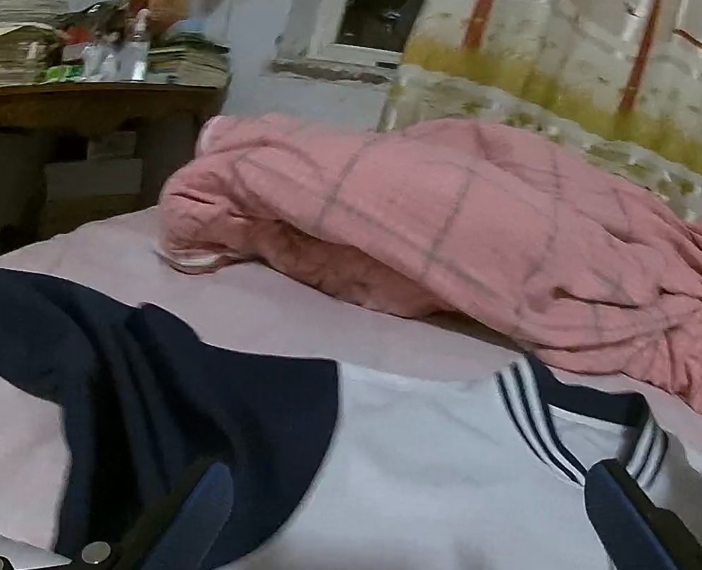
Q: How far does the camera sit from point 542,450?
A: roughly 288 millimeters
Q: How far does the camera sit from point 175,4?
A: roughly 1114 millimeters
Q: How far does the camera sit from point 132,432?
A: roughly 212 millimeters
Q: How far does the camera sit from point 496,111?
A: roughly 856 millimeters
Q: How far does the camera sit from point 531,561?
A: roughly 194 millimeters
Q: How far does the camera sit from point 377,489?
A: roughly 233 millimeters
